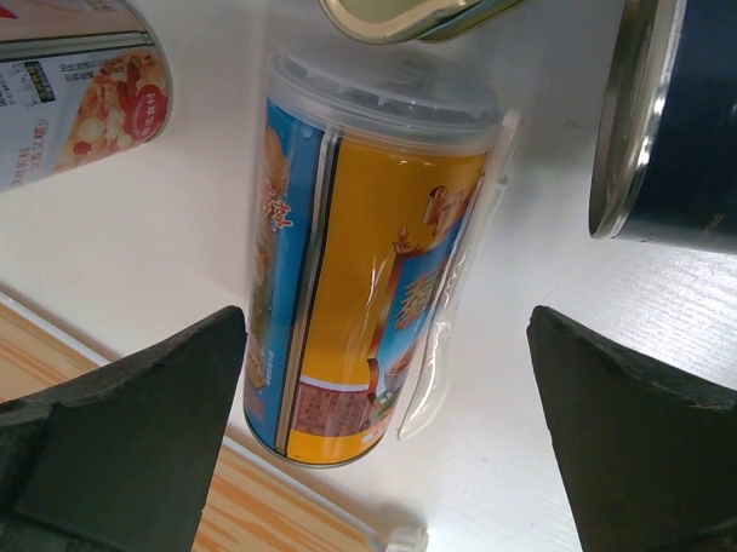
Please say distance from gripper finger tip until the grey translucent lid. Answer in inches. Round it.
3
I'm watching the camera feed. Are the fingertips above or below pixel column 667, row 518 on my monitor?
above
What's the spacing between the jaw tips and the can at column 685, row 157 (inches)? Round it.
4
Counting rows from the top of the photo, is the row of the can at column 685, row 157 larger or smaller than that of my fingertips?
smaller
